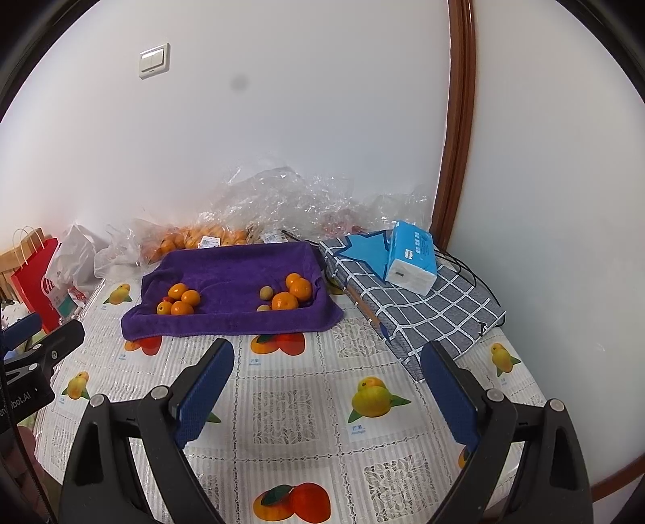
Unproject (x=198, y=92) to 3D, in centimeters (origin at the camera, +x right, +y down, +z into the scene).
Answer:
(-31.3, -44.1, 41.8)

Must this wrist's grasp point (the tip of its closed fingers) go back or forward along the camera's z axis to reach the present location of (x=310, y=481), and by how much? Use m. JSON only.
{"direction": "forward", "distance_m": 0.072}

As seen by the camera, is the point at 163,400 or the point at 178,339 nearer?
the point at 163,400

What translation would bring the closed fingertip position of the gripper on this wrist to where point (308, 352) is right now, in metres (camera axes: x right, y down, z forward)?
(-0.028, 0.079, 0.225)

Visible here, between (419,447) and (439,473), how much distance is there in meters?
0.05

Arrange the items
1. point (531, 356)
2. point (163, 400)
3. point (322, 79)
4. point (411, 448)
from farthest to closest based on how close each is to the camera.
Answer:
point (322, 79), point (531, 356), point (411, 448), point (163, 400)

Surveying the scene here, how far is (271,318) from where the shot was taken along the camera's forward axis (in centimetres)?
36.8

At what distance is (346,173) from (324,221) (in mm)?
145

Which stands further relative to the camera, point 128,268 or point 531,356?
point 128,268

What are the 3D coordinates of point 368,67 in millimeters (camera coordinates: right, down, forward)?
(101, -512, 448)

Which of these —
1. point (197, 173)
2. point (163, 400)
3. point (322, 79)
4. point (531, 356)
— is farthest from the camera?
point (197, 173)

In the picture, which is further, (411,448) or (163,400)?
(411,448)

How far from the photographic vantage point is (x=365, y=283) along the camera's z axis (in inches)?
16.17

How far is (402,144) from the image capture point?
58.3 centimetres

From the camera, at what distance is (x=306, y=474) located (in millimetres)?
209

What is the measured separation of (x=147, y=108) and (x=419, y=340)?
794 mm

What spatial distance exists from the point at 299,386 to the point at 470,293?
0.35 metres

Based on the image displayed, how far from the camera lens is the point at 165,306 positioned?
0.36 meters

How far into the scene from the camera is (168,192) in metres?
0.55

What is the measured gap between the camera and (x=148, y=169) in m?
0.50

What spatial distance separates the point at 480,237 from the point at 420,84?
44.6 cm

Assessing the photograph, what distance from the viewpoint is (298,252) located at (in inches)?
20.66

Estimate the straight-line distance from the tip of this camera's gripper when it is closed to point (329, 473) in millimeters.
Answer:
202

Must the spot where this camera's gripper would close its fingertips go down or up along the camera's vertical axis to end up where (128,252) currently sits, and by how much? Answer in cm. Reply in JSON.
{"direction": "up", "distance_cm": 8.5}

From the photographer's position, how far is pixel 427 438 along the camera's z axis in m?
0.24

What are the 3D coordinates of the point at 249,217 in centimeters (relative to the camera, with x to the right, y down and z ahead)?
(-19.3, -14.2, 58.6)

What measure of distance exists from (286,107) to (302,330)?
0.50m
